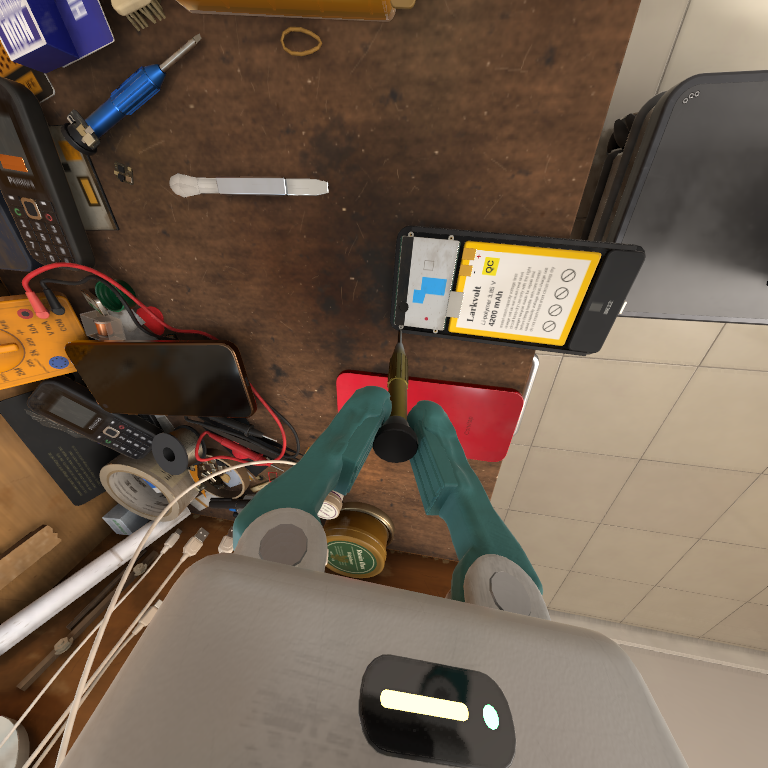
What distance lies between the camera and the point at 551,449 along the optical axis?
1156 mm

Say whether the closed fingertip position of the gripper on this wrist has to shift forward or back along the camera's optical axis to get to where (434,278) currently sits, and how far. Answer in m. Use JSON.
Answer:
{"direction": "forward", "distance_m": 0.073}

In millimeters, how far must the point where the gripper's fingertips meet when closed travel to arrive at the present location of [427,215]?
138

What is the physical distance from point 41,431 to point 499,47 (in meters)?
0.50

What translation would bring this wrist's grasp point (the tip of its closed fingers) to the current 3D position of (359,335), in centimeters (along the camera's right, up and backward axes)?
(-2.5, 5.3, -11.0)

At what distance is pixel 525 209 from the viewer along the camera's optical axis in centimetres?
17.3

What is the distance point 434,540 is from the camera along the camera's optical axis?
34.8cm

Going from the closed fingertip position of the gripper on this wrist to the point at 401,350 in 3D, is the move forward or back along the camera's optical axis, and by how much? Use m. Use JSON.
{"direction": "forward", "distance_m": 0.048}

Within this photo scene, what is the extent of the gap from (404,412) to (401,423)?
12 mm

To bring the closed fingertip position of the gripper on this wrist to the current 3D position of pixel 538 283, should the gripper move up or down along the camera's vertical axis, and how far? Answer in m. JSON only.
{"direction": "up", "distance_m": 0.079}

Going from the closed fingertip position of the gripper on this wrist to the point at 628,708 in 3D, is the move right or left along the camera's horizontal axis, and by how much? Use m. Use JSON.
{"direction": "right", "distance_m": 0.028}

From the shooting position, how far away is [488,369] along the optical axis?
22.8cm

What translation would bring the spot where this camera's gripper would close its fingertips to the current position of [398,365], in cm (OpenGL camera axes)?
(0.2, 2.3, -2.8)

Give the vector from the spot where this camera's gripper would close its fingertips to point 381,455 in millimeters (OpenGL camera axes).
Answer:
(-6, -14, 15)

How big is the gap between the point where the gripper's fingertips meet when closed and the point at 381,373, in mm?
124

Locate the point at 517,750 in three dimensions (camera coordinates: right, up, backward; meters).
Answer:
(0.015, -0.042, -0.033)

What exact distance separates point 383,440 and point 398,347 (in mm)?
84

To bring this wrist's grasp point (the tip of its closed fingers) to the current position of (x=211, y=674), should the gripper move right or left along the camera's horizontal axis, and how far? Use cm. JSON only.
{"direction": "left", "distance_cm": 2.4}

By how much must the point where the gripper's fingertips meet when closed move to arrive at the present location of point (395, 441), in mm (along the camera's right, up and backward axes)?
(-1, -8, 19)

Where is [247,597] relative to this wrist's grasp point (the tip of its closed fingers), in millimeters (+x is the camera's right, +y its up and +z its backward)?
(-23, -15, 85)
